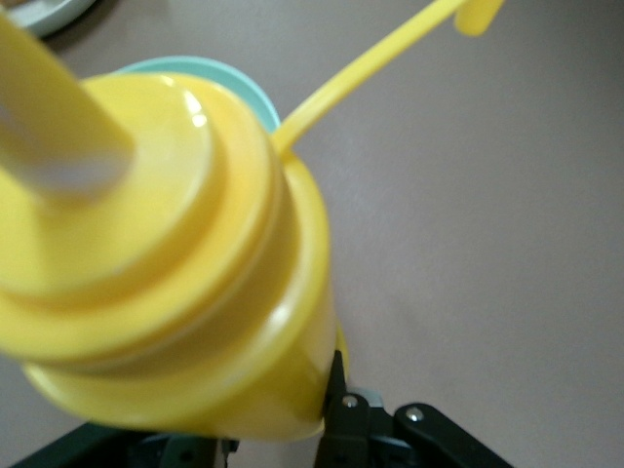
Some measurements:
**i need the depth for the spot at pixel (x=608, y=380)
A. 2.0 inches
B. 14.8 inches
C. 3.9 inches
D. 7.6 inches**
D

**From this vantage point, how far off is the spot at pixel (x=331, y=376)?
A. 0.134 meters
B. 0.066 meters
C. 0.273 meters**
A

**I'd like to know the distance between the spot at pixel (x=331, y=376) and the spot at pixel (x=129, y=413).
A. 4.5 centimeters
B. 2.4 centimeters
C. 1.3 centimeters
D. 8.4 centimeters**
D

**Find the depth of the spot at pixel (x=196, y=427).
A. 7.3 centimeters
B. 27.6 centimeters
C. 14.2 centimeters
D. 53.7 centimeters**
A

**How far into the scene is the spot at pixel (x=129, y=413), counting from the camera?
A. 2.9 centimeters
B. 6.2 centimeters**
B

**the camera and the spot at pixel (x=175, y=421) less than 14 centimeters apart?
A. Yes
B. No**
A

